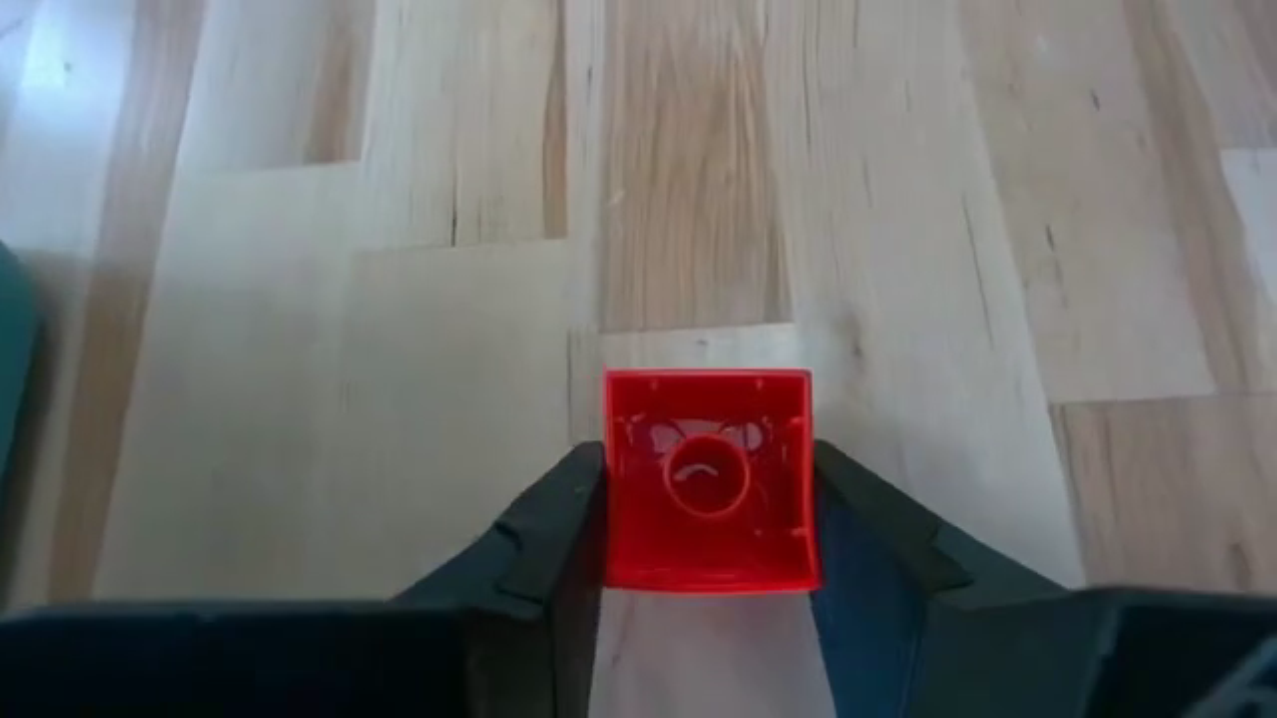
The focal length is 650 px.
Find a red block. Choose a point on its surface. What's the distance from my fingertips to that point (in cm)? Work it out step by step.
Where the fingertips would meet: at (703, 478), depth ≈ 11.0 cm
Red block: at (711, 519), depth ≈ 9.5 cm
Forward = object depth − fingertip depth = 9.5 − 11.0 = -1.5 cm
Right of the fingertips ≈ 0.0 cm
Down from the fingertips ≈ 0.4 cm
Straight-line distance = √(forward² + right² + down²) = √((-1.5)² + 0.0² + 0.4²) = 1.6 cm
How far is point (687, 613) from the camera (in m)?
0.109
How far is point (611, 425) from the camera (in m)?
0.097
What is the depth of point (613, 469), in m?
0.096
